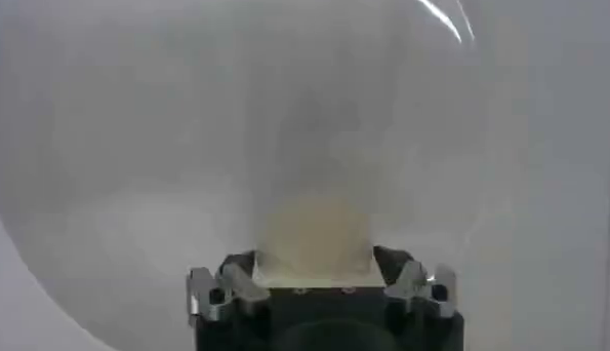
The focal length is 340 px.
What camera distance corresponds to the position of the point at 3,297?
20.6 centimetres

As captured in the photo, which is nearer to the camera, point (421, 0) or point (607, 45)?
point (421, 0)

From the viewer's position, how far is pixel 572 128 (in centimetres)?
27.8

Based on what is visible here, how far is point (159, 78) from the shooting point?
21.0cm

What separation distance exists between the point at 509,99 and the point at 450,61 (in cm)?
6.4

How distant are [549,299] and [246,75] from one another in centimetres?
31.7

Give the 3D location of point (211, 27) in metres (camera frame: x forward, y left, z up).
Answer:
(0.213, 0.059, 0.093)

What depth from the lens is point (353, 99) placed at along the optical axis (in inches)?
9.31

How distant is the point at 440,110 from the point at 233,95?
0.482 feet

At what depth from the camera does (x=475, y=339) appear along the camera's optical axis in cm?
28.5

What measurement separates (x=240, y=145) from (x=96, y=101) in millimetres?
89

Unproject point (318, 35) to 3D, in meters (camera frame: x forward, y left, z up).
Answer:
(0.226, -0.009, 0.093)

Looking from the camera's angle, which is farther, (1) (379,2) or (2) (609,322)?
(2) (609,322)

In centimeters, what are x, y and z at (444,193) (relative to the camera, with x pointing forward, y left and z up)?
(25.9, -10.6, -1.4)

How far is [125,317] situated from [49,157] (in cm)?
11.2

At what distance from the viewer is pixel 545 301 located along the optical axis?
0.296m

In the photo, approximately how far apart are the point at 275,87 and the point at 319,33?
46 mm

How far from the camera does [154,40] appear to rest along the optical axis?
0.677 ft

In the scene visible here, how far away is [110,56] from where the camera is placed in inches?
7.93

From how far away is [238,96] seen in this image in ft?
0.727

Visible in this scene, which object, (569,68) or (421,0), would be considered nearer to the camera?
(421,0)
